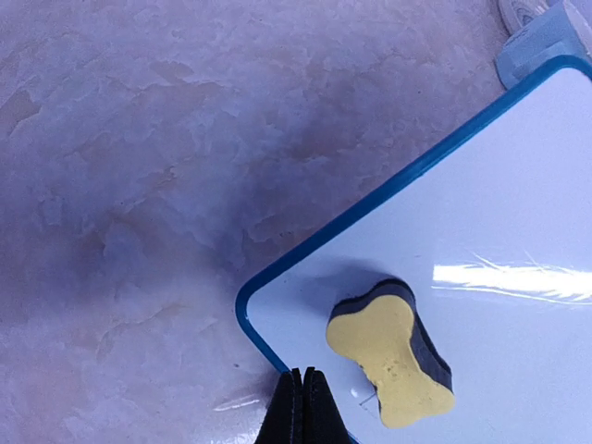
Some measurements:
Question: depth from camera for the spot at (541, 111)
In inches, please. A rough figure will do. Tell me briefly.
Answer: 4 inches.

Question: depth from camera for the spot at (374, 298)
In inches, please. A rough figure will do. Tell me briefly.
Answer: 5 inches.

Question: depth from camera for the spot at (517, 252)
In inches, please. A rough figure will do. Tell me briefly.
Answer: 5 inches.

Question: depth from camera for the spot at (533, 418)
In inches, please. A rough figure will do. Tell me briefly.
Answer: 5 inches.

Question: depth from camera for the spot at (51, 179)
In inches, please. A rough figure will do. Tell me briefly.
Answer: 6 inches.

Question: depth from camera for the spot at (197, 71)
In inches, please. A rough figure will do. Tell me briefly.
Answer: 7 inches.

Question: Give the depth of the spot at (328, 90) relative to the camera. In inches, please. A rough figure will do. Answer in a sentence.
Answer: That's 8 inches.

